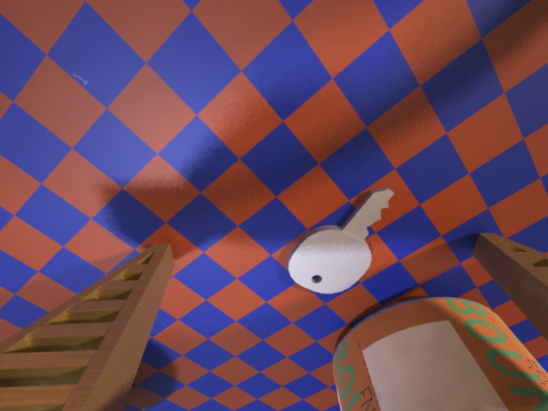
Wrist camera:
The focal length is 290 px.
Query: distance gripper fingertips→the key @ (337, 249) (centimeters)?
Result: 0.4
